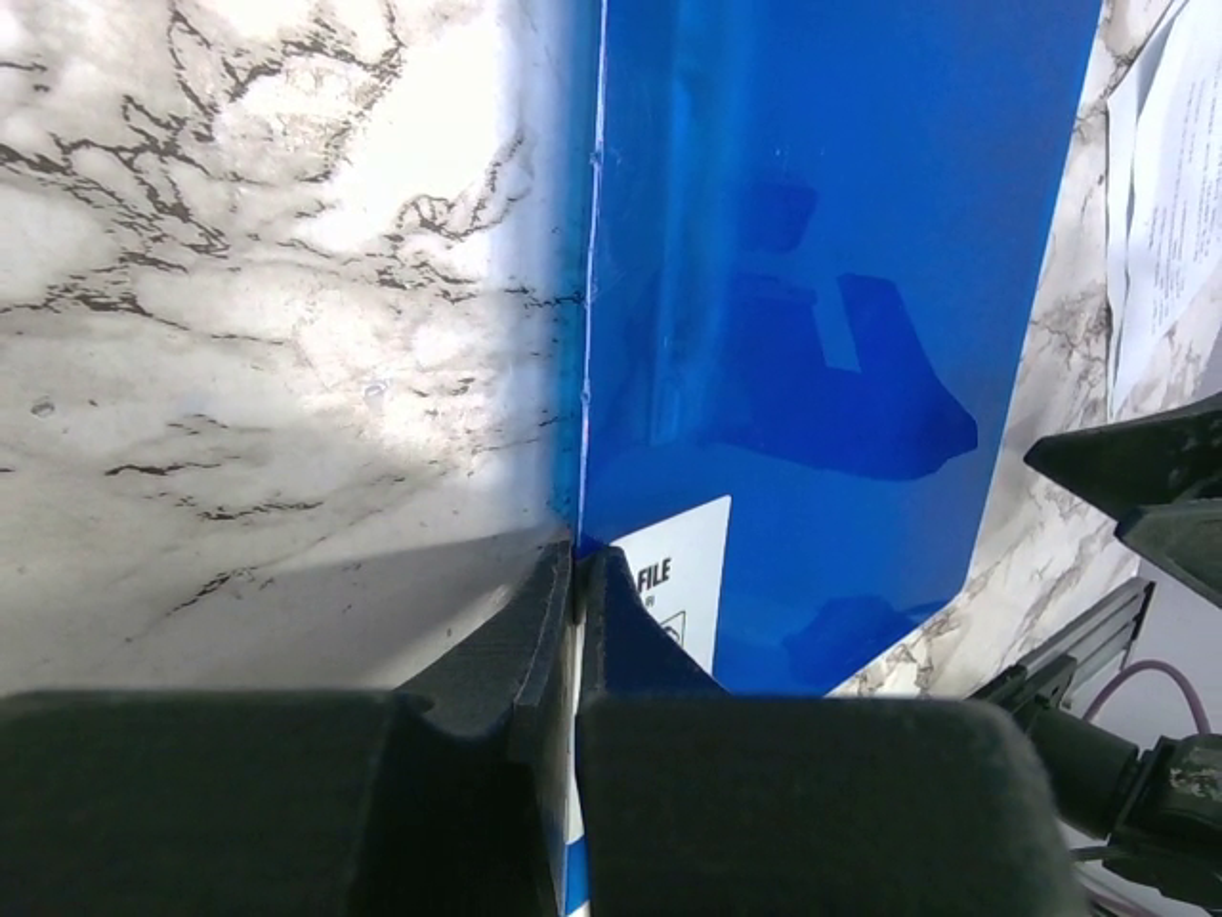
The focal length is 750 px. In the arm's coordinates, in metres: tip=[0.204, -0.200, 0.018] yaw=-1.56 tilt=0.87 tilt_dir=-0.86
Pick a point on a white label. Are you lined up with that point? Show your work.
White label: pixel (676, 554)
Where the gripper would land, going straight down: (548, 543)
Offset right in the picture ≈ 0.037 m
Offset up in the picture ≈ -0.014 m
Picture right, in the arm's axes = (cos(yaw), sin(yaw)) = (cos(-1.56), sin(-1.56)) = (0.011, -1.000)
Picture up, in the arm's axes = (-sin(yaw), cos(yaw)) = (1.000, 0.011)
Move = offset right · picture right + offset up · picture up = 0.037 · (0.011, -1.000) + (-0.014) · (1.000, 0.011) = (-0.014, -0.037) m
Target = tip + move = (0.204, -0.200) + (-0.014, -0.037) = (0.190, -0.237) m
Length of the move = √((-0.014)² + (-0.037)²) = 0.040 m
Lined up (within 0.02 m)? 0.040 ≥ 0.02, so no
